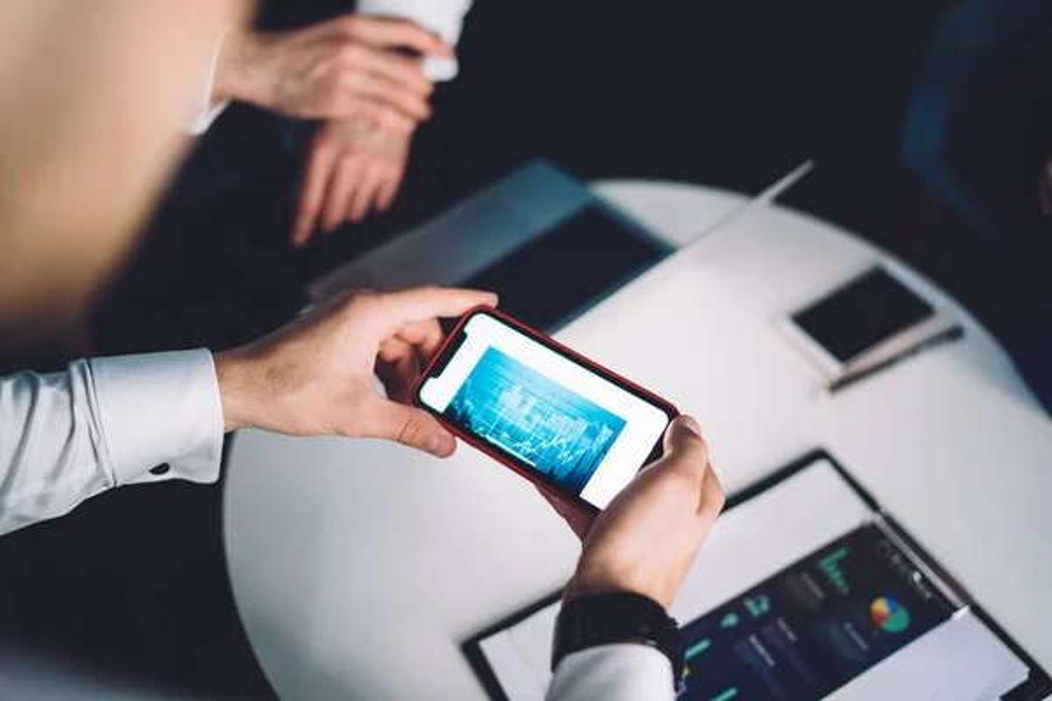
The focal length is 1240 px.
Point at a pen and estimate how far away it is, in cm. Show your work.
Position in the image: (896, 358)
Opposite edges: (821, 393), (963, 328)
Size in the image = sqrt((963 - 821)**2 + (393 - 328)**2) = 156 px
True size ~ 10.5 cm
Depth = focal length * true size / size in the image = 1240 * 10.5 / 156 = 83.5 cm
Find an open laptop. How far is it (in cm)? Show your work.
Position in the image: (514, 249)
Opposite edges: (311, 284), (665, 242)
Size in the image = sqrt((665 - 311)**2 + (284 - 242)**2) = 356 px
True size ~ 24.6 cm
Depth = focal length * true size / size in the image = 1240 * 24.6 / 356 = 85.7 cm
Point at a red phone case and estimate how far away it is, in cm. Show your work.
Position in the image: (560, 349)
Opposite edges: (426, 367), (658, 444)
Size in the image = sqrt((658 - 426)**2 + (444 - 367)**2) = 244 px
True size ~ 13.9 cm
Depth = focal length * true size / size in the image = 1240 * 13.9 / 244 = 70.6 cm
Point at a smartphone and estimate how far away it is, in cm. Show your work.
Position in the image: (544, 409)
Opposite edges: (439, 356), (649, 461)
Size in the image = sqrt((649 - 439)**2 + (461 - 356)**2) = 235 px
True size ~ 13.6 cm
Depth = focal length * true size / size in the image = 1240 * 13.6 / 235 = 71.8 cm
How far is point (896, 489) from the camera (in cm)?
77.8
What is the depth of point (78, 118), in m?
0.897
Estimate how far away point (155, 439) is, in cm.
71.0
